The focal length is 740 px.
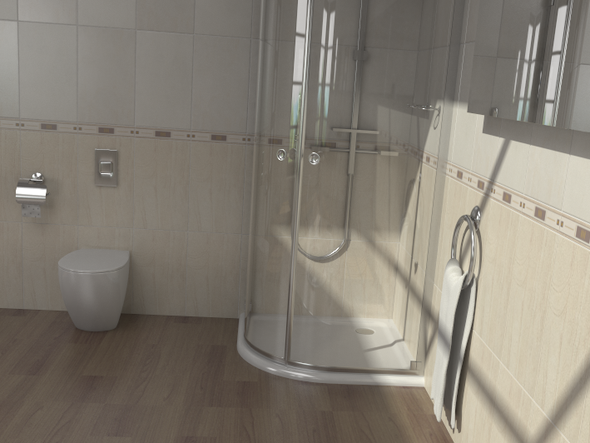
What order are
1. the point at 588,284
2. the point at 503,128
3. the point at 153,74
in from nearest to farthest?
the point at 588,284 → the point at 503,128 → the point at 153,74

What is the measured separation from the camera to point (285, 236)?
3425 mm

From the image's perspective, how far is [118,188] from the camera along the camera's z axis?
13.5ft

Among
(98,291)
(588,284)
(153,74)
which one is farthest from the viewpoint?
(153,74)

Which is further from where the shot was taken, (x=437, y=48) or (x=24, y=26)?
(x=24, y=26)

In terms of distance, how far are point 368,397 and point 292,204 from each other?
0.94 meters

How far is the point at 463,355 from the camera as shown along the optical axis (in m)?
2.77

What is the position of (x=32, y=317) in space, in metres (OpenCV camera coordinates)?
(-1.44, 0.53, 4.09)

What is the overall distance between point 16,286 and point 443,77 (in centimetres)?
261

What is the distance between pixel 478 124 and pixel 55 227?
8.02ft

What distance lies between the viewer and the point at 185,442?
9.16 ft

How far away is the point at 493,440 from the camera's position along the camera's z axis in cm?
246

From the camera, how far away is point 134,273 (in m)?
4.21

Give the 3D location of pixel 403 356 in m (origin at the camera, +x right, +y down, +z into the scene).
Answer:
(0.51, 0.64, 3.46)

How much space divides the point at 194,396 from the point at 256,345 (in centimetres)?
53

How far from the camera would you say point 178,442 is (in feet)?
9.15

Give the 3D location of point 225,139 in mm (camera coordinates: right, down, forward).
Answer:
(-384, -449, 4095)

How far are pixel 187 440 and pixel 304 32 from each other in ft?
5.81

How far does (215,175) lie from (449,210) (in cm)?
147

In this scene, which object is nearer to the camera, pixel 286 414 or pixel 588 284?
pixel 588 284

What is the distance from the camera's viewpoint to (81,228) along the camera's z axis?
415cm

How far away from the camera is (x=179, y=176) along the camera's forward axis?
13.5ft
